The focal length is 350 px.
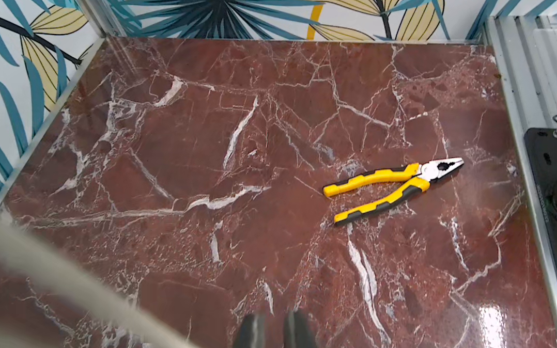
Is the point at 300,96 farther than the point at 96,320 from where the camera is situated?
Yes

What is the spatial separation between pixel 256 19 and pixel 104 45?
307 millimetres

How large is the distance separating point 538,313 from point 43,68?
781 mm

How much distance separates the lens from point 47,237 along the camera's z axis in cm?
47.9

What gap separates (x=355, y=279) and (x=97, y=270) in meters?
0.316

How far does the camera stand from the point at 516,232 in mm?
411

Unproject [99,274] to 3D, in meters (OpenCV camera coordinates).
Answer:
(-0.223, 0.114, 0.446)

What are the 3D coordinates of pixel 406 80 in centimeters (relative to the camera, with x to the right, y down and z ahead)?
(19.9, -13.8, 53.0)

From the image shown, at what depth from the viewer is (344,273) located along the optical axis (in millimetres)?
413

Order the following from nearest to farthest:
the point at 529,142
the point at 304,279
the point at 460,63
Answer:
the point at 304,279
the point at 529,142
the point at 460,63

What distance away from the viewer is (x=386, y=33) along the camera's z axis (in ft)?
2.055

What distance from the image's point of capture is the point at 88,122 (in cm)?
56.9

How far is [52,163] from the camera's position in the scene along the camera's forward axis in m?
0.536

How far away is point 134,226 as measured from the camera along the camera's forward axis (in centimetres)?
47.0

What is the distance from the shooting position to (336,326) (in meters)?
0.389

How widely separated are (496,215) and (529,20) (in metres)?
0.345

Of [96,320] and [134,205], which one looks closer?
[96,320]

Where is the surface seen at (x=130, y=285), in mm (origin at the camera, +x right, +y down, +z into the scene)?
(-179, 123, 435)

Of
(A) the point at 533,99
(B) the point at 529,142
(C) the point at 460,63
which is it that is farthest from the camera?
(C) the point at 460,63

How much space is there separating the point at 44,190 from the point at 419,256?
1.715 ft

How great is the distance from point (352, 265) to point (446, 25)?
0.441 meters

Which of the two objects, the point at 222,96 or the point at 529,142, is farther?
the point at 222,96

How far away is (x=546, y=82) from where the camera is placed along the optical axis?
494 mm
